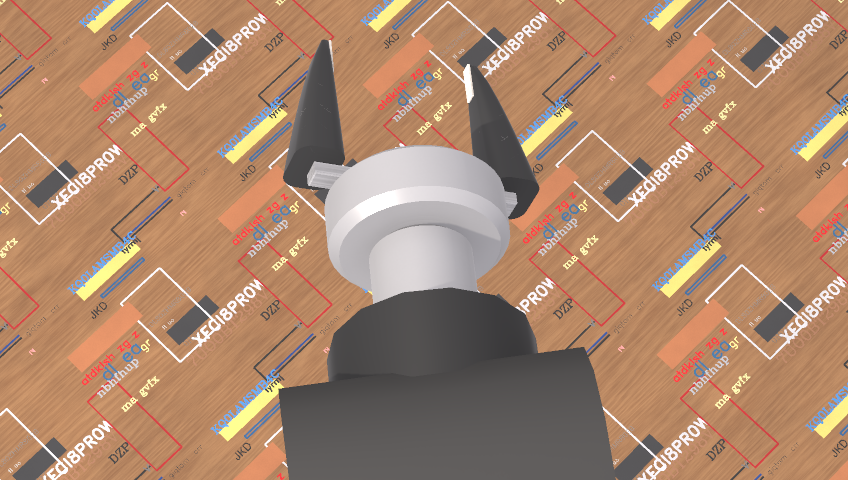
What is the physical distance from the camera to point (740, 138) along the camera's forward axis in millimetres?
2112

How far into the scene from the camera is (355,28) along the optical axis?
214.4 cm

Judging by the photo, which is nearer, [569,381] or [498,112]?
[569,381]

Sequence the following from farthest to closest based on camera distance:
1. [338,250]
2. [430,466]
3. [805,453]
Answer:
[805,453], [338,250], [430,466]

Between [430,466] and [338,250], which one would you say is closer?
[430,466]

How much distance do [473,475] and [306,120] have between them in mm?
189

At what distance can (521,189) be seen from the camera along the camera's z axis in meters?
1.061

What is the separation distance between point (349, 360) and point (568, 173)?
1141 mm

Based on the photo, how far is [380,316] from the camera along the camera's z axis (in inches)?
38.24

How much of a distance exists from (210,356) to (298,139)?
103.2 centimetres

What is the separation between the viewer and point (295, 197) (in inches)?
82.45

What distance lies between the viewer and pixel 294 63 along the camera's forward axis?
7.000 ft

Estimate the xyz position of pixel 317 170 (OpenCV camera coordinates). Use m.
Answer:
(-0.042, -0.027, 1.031)

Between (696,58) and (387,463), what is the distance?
126.3cm

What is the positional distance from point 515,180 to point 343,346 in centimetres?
11.9

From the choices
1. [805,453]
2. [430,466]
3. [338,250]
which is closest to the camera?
[430,466]

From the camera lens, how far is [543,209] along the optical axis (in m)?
2.091

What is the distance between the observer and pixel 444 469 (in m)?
0.914

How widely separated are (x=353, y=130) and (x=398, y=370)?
1.169m

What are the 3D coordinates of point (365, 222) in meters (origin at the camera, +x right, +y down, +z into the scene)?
(-0.022, -0.007, 1.013)

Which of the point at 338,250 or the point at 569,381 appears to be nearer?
the point at 569,381

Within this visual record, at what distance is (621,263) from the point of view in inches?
81.74

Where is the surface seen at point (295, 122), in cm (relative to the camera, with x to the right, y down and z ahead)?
(-5.1, -4.7, 105.2)
